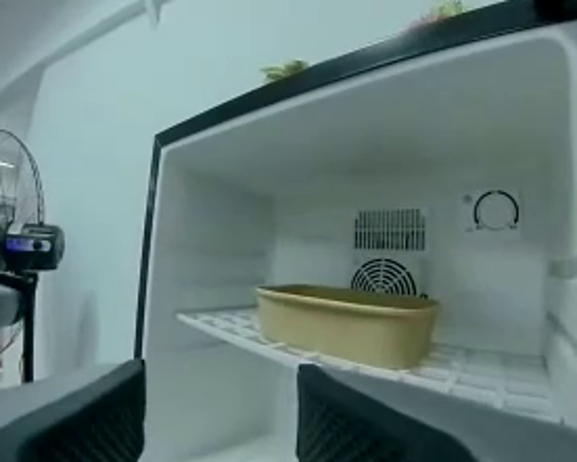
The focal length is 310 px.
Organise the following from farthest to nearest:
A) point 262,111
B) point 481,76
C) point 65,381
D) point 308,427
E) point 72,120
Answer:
point 72,120
point 262,111
point 481,76
point 308,427
point 65,381

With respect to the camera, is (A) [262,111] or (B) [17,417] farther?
(A) [262,111]

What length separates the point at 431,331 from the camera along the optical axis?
0.844 ft

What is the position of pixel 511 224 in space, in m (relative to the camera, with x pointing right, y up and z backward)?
(0.226, 0.004, -0.299)

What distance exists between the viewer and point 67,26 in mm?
1219

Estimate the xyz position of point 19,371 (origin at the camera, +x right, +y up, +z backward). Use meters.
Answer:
(-1.359, -0.778, -1.202)

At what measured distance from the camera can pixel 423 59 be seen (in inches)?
6.45

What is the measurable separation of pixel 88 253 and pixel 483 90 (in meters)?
1.251

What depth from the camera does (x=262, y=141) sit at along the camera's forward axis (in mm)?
285

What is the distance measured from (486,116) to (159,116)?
1.005 m

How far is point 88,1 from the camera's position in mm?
1171

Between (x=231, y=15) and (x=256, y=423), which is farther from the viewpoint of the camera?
(x=231, y=15)

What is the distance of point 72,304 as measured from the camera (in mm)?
1061

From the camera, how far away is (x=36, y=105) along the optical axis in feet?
4.511

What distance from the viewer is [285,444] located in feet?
1.402

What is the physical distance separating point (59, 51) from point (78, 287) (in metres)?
1.292

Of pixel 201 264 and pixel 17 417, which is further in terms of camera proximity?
pixel 201 264

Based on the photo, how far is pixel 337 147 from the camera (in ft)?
0.962

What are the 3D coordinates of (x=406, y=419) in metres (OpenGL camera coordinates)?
(0.026, -0.040, -0.063)

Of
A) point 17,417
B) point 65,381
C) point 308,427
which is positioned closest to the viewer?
point 17,417

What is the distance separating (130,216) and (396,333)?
0.966m

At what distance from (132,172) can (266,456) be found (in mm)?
946

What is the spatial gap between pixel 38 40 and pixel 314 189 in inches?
81.68
